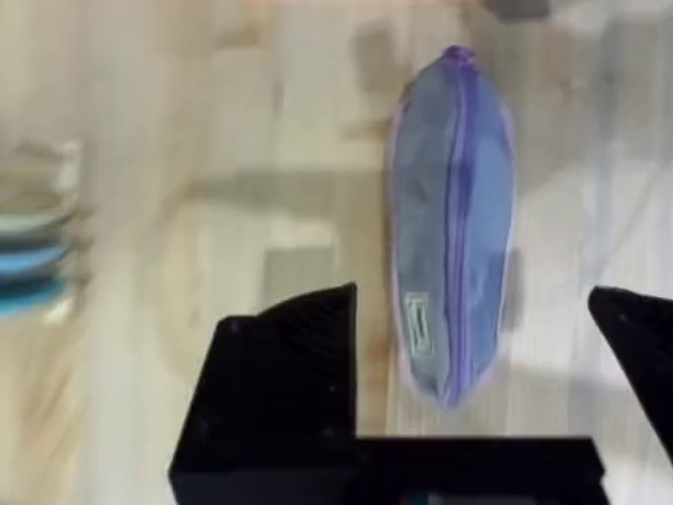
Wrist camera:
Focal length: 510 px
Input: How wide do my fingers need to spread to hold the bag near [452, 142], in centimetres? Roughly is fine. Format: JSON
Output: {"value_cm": 8}
